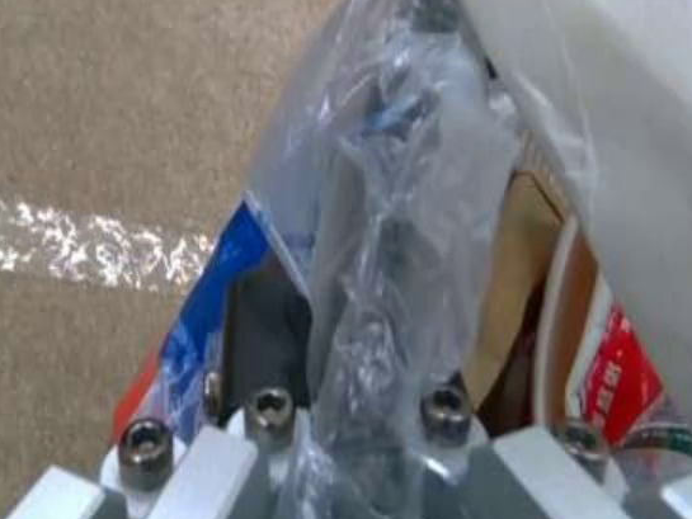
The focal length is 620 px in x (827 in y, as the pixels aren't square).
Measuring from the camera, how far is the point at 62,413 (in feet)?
1.283

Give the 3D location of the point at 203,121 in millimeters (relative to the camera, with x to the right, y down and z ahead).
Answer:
(-126, -92, 529)

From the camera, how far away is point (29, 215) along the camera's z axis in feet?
1.387

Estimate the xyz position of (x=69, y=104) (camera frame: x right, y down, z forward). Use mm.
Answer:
(-223, -94, 469)

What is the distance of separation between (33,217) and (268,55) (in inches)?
10.29

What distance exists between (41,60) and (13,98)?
0.037 meters

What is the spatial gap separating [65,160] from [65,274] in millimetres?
73

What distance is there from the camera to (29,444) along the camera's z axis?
37.4 cm

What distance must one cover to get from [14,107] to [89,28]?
0.299 feet

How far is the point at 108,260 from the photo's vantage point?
1.452ft

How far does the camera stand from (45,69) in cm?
46.8

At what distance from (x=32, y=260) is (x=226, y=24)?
0.262 metres

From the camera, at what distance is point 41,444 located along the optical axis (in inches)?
14.87

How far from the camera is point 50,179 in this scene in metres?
0.440

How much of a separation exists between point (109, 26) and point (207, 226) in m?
0.162

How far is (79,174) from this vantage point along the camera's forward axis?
453 mm

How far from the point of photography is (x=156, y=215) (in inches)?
18.74

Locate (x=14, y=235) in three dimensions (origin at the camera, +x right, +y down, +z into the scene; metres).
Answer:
(-0.237, -0.013, 0.412)
